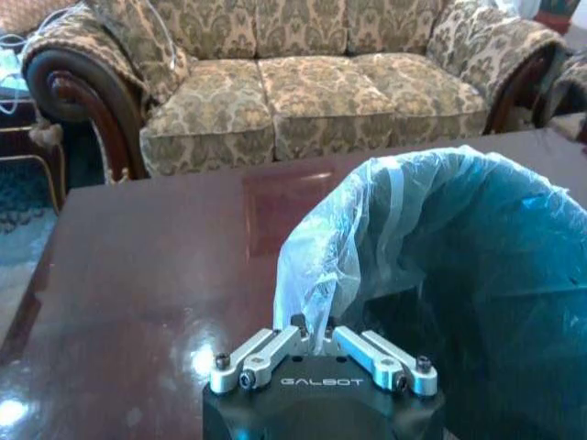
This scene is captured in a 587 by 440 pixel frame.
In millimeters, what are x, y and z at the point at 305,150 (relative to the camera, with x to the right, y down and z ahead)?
(41, -224, 1289)

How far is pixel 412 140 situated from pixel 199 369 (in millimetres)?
1222

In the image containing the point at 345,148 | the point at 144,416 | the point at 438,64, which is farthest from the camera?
the point at 438,64

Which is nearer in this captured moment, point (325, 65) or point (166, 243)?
point (166, 243)

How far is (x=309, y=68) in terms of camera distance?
1505 millimetres

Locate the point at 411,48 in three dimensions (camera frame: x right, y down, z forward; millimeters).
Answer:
(691, -774, 1784)

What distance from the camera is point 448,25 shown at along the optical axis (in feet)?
5.598

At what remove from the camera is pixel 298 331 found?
0.177m

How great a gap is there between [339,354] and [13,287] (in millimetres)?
1571

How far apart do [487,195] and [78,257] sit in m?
0.743

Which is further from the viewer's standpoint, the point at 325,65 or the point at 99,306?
the point at 325,65

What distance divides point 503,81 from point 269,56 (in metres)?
1.162

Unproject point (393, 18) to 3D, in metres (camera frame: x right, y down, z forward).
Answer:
(0.552, -0.862, 1.697)

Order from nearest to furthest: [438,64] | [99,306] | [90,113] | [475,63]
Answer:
[99,306] → [90,113] → [475,63] → [438,64]

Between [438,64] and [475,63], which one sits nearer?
[475,63]

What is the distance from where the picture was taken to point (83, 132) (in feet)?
3.851

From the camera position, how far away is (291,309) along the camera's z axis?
0.211 m

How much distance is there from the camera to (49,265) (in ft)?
2.029

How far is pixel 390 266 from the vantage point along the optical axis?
268mm

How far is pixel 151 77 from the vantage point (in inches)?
47.12

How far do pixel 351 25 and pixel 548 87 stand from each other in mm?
1010

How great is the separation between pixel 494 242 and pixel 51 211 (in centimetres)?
181.2

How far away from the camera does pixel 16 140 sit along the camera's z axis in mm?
1146
